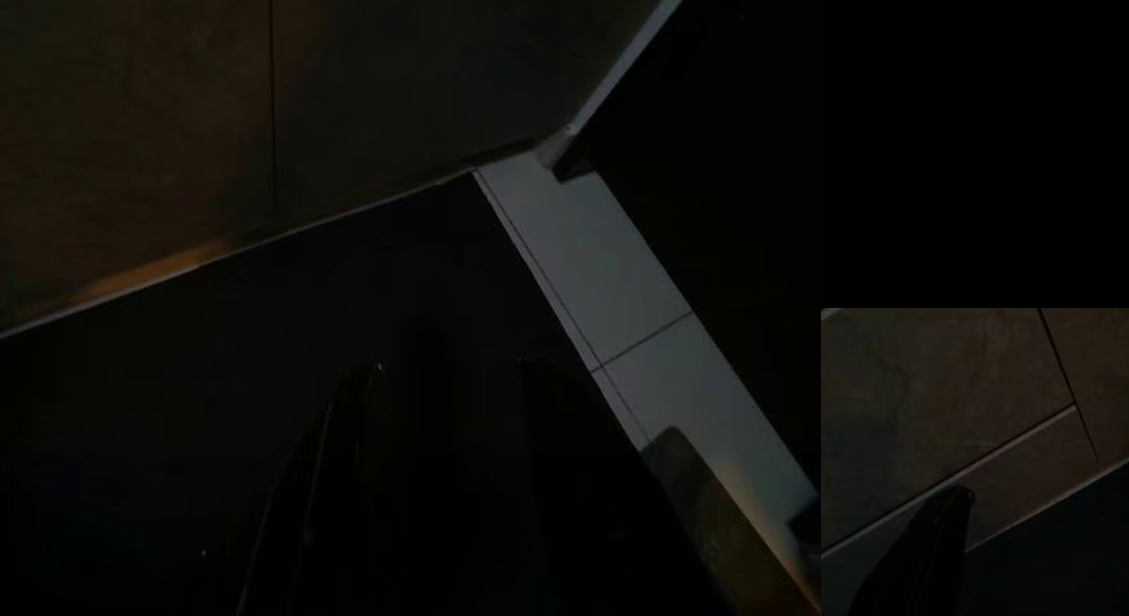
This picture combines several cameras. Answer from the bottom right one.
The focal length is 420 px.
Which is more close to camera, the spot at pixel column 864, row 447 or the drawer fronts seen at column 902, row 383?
drawer fronts seen at column 902, row 383
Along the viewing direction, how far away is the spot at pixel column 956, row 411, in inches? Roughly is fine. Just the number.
14
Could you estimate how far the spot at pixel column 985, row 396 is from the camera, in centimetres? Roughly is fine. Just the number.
35
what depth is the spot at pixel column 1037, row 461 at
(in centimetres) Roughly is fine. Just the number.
49
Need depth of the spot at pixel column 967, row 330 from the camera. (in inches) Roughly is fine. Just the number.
11
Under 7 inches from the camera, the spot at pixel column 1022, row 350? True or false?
false
